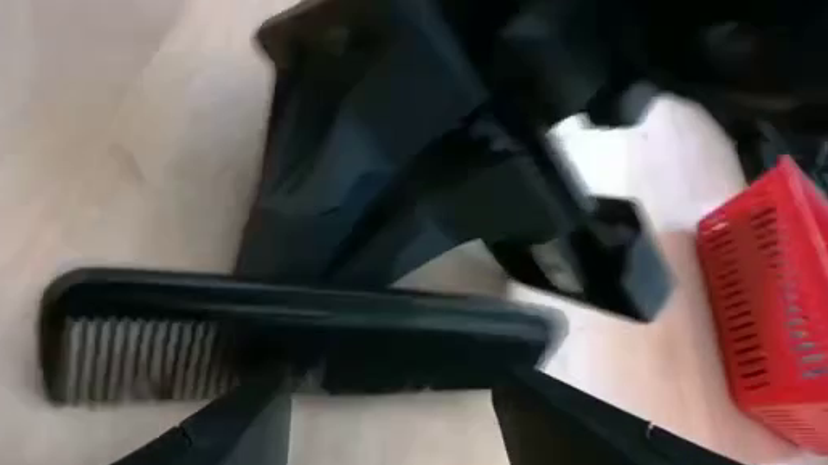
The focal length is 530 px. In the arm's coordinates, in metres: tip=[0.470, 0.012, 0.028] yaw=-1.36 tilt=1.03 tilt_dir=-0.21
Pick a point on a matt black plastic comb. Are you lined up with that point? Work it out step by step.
Matt black plastic comb: at (293, 341)
Going straight down, the gripper lands at: (356, 403)
Error right in the image ~ -0.020 m
Error up in the image ~ 0.008 m
Image right, in the arm's axes = (cos(yaw), sin(yaw)) = (cos(-1.36), sin(-1.36)) = (0.209, -0.978)
Image up, in the arm's axes = (-sin(yaw), cos(yaw)) = (0.978, 0.209)
Move = error right * image right + error up * image up = -0.020 * (0.209, -0.978) + 0.008 * (0.978, 0.209) = (0.004, 0.021) m
New position = tip + move = (0.470, 0.012) + (0.004, 0.021) = (0.474, 0.033) m
Length of the move = sqrt(0.004**2 + 0.021**2) = 0.021 m
Lined up (within 0.02 m)? 0.021 >= 0.02, so no
